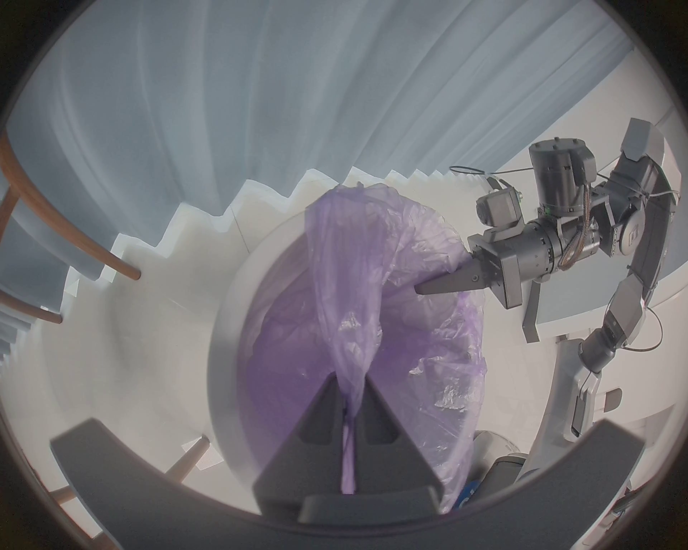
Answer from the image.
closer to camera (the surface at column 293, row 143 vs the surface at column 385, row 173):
surface at column 293, row 143
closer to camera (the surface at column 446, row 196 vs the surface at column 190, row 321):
surface at column 190, row 321
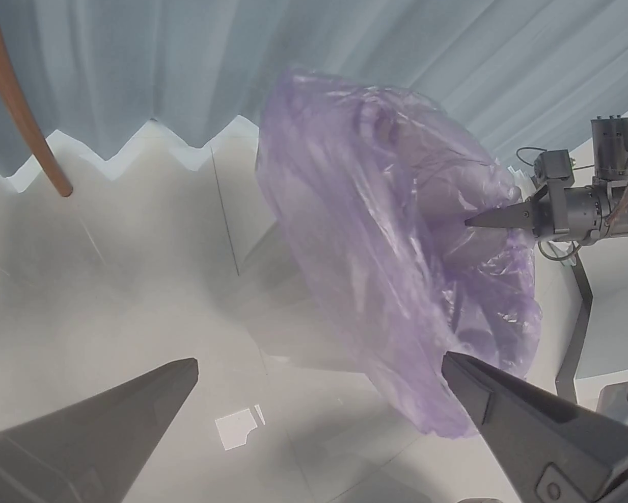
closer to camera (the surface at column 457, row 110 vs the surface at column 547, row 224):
surface at column 547, row 224
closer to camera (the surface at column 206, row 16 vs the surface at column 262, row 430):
surface at column 206, row 16
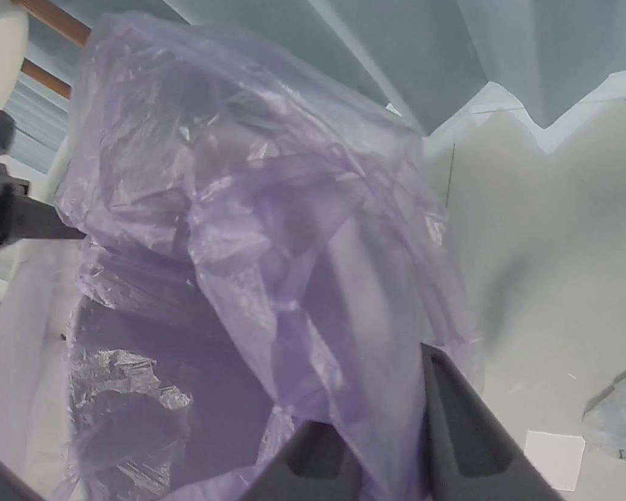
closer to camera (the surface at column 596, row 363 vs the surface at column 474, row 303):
surface at column 596, row 363
